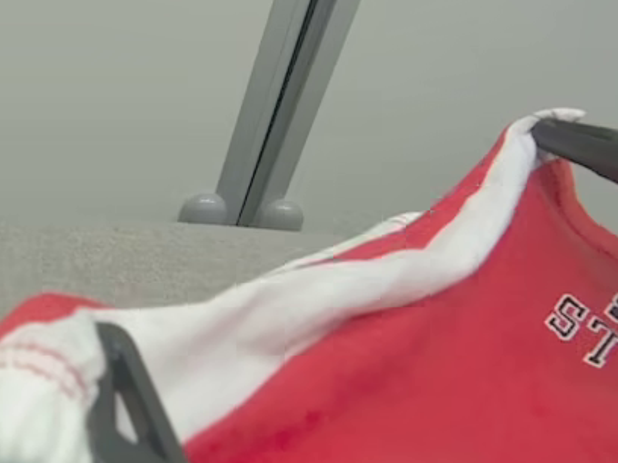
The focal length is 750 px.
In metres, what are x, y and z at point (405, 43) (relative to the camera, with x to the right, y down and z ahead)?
(0.068, -0.141, 0.620)

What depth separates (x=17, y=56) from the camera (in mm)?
505

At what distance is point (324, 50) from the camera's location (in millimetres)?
600

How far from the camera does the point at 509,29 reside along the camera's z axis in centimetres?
64.7

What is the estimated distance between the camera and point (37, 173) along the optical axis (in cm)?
55.3

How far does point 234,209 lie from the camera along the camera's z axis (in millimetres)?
640

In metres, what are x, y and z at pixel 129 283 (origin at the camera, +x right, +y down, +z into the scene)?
(-0.061, 0.018, 0.254)

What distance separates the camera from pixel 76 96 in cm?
53.6

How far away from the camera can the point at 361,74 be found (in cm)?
62.1

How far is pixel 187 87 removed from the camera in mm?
568

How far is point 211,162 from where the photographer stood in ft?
1.996
